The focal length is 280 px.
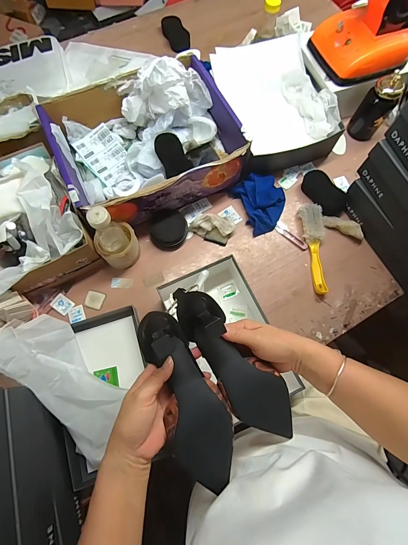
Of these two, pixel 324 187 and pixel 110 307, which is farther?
pixel 324 187

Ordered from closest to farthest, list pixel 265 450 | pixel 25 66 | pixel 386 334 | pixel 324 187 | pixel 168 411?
pixel 168 411 → pixel 265 450 → pixel 324 187 → pixel 25 66 → pixel 386 334

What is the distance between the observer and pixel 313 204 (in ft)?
2.349

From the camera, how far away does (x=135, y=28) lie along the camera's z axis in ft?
3.084

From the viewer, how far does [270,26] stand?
2.436ft

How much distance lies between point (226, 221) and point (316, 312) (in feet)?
0.990

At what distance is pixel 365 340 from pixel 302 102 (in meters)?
0.910

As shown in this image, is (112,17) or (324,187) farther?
(112,17)

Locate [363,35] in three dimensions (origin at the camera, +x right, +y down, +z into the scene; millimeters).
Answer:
(375, -559, 664)

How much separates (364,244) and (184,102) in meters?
0.556

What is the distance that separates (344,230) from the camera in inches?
27.51

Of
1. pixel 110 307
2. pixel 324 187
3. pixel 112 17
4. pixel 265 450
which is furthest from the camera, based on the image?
pixel 112 17

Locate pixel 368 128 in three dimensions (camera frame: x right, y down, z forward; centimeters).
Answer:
(44.5, -39.0, 76.4)

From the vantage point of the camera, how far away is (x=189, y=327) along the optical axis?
388 mm

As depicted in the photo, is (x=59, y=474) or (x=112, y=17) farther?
(x=112, y=17)

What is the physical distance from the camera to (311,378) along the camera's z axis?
1.256 ft

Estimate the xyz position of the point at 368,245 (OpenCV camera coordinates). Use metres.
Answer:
(0.414, -0.067, 0.709)

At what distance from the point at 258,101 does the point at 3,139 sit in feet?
2.108

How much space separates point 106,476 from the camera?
309 mm

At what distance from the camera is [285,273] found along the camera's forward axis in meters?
0.689

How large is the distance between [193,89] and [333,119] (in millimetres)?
357

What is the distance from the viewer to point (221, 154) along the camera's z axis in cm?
69.3

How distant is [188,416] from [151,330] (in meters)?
0.118
